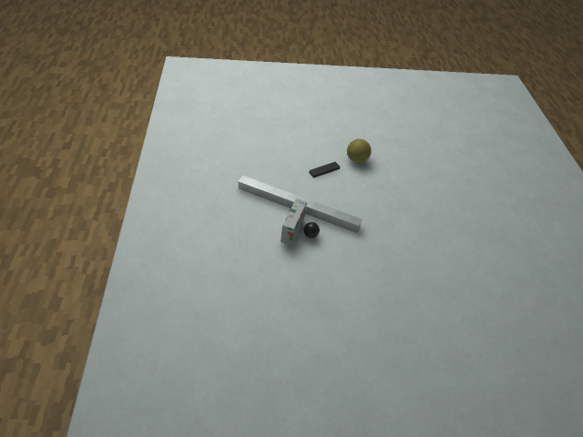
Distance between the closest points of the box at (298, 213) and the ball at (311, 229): 1.0 cm
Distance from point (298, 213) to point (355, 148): 25.6 cm
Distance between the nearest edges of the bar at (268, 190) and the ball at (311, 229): 3.5 cm
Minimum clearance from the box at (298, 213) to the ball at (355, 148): 20.9 cm
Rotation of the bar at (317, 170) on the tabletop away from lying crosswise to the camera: 30 deg
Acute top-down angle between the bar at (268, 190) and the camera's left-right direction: 24 deg
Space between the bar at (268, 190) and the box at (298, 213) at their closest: 1.4 cm
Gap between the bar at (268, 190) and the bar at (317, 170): 9.0 cm
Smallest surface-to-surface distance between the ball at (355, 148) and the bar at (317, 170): 3.1 cm
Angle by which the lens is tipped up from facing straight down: 43 deg
